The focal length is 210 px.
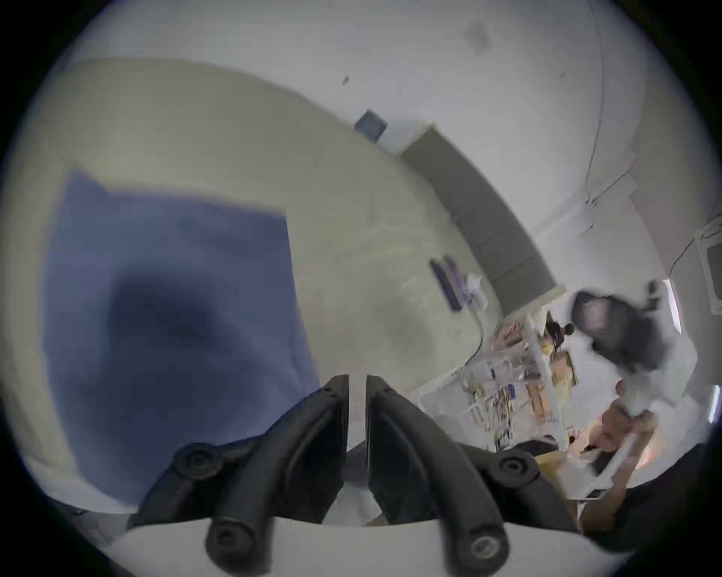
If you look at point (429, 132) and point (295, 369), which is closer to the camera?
point (295, 369)

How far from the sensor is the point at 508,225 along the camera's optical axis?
77.1cm

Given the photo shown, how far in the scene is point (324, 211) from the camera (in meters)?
0.313

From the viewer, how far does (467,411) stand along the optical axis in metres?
1.226

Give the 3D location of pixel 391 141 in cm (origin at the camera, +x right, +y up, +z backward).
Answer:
(19.0, 94.7, -114.1)

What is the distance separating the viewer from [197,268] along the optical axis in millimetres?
145

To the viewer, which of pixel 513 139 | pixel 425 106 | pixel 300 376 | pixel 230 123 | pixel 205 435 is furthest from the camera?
pixel 513 139

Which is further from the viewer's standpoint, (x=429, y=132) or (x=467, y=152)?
(x=467, y=152)

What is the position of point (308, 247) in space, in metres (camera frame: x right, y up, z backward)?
(-0.065, 0.051, -0.254)

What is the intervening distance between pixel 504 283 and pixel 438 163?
2.399ft

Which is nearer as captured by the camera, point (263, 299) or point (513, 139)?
point (263, 299)

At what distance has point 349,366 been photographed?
21.6 cm

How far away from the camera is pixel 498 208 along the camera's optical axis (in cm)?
80.2

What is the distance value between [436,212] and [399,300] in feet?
2.094

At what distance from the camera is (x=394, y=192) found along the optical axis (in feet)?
2.035

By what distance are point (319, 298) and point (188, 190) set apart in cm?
19.4

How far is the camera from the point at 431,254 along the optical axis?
574 mm

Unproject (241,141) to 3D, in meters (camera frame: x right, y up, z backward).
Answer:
(-0.193, 0.239, -0.255)

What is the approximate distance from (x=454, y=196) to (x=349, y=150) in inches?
24.73

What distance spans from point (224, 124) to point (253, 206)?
217 mm

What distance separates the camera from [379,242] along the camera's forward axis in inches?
15.23

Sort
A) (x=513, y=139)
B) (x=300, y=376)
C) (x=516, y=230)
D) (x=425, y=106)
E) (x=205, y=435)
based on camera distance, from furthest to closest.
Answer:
(x=513, y=139) > (x=425, y=106) > (x=516, y=230) > (x=300, y=376) > (x=205, y=435)

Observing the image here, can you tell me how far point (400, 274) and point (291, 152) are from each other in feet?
1.027
